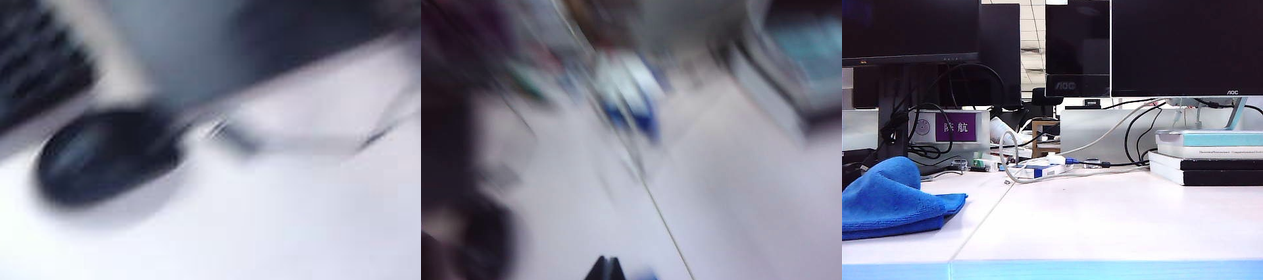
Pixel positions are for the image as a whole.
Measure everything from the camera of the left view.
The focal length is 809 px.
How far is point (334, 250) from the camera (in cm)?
55.6
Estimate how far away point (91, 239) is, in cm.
54.3
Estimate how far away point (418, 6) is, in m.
0.647
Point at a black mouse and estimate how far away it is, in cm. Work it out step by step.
Location: (107, 155)
Opposite edges: (35, 184), (171, 124)
Size in the image = √((171 - 35)² + (184 - 124)²) = 149 px
Actual size ≈ 10.5 cm
Depth = focal length × actual size / size in the image = 809 × 10.5 / 149 = 57.0 cm
